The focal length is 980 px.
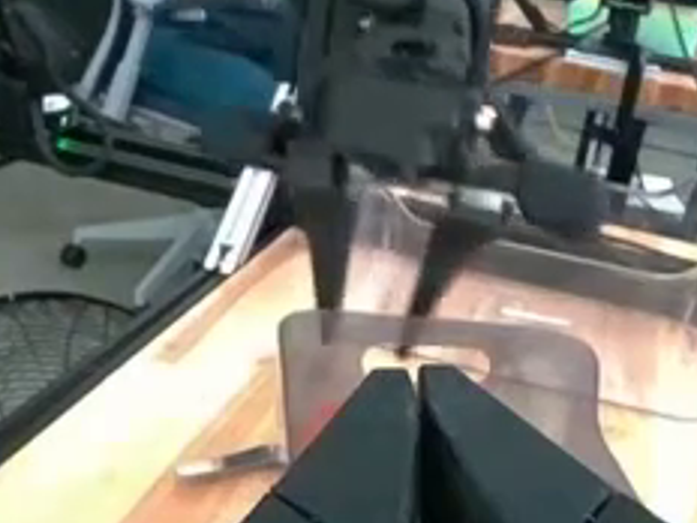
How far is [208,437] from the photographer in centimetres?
46.7

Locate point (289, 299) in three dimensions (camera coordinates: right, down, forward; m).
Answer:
(-0.038, 0.024, 0.627)

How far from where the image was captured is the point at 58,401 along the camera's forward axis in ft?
1.554

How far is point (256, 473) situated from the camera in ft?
1.469

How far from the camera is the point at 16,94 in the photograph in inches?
31.26

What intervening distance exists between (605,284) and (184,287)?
271 millimetres

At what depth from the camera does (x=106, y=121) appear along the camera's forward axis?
2.735 ft

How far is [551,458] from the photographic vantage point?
0.267 feet

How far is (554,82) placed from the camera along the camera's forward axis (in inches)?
65.66

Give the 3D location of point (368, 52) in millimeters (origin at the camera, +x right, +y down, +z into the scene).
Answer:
(8, -83, 390)

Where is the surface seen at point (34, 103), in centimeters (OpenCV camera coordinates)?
(-25.6, -12.9, 79.5)

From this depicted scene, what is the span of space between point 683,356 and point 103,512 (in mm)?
319

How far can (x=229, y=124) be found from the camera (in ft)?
1.460

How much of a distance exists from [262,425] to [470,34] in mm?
211

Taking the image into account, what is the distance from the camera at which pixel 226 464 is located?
0.445 metres
